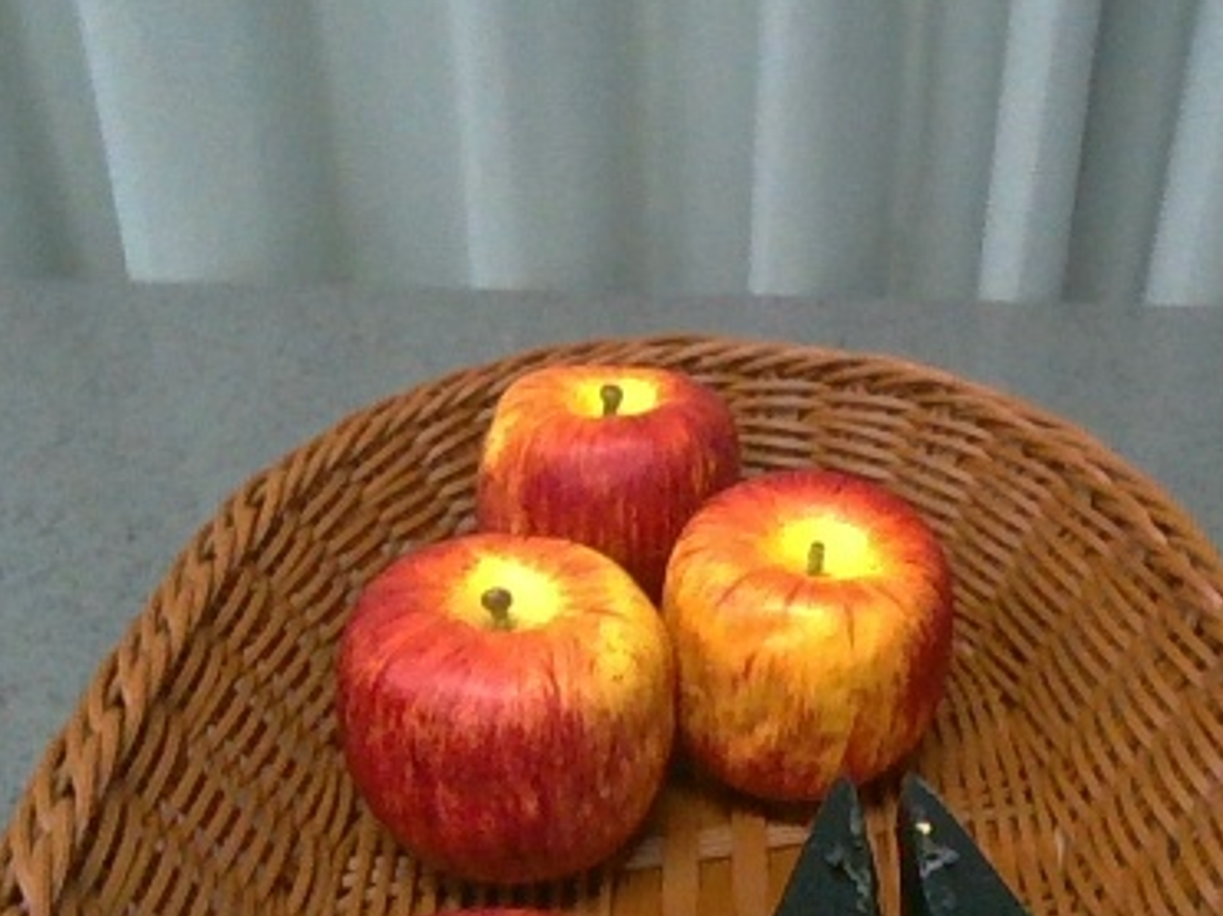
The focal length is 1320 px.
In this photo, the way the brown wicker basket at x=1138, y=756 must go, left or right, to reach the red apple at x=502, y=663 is left.
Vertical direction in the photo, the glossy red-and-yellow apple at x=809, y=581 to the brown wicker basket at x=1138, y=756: down.
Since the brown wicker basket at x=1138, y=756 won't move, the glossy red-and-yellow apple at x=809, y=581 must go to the right in the image to meet it.
